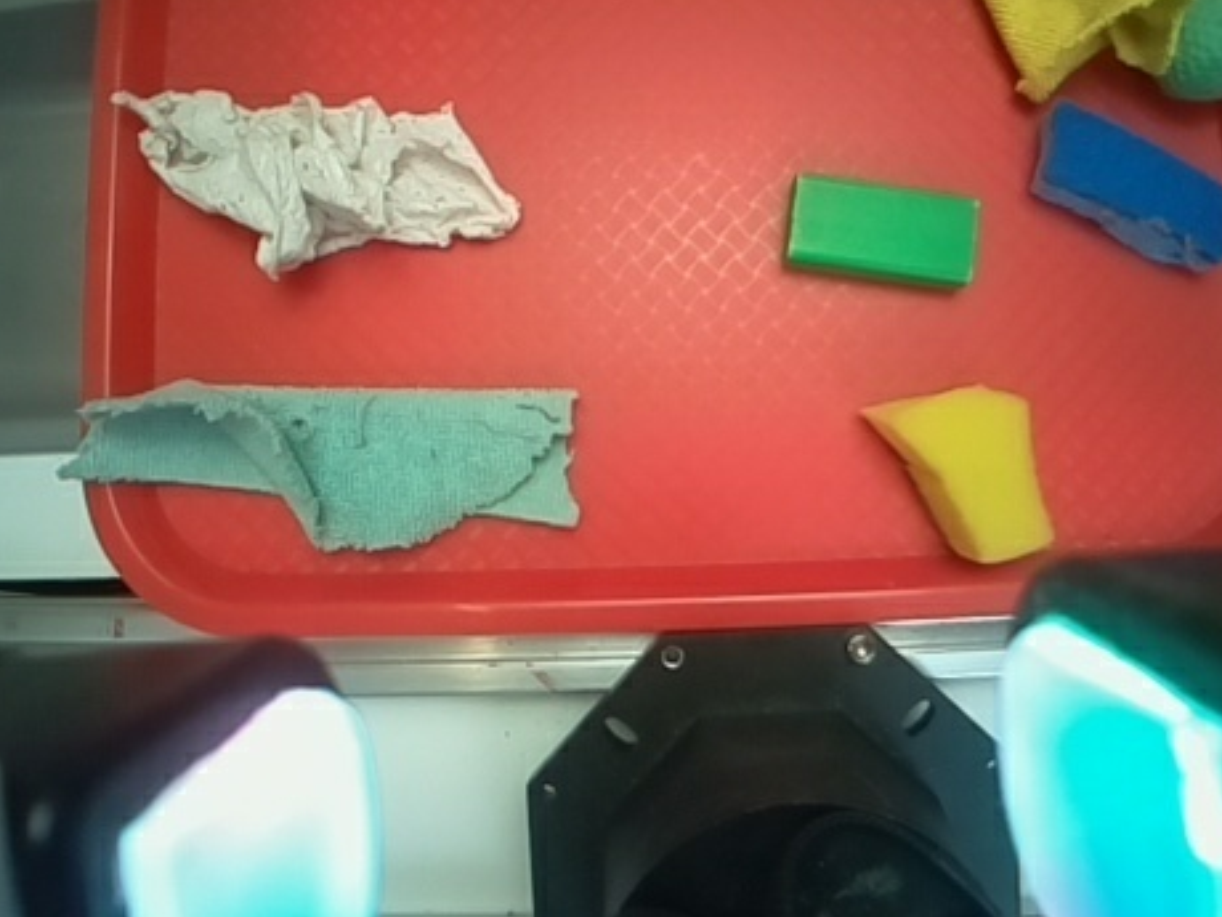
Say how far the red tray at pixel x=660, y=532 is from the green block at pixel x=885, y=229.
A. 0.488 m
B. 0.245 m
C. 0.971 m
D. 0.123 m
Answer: D
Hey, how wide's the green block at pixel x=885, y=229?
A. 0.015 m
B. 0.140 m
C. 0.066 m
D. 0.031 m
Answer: D
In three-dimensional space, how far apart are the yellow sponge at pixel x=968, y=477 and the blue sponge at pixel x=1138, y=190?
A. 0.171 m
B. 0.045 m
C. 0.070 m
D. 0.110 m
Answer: D
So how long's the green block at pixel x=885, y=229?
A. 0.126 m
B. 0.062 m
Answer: B
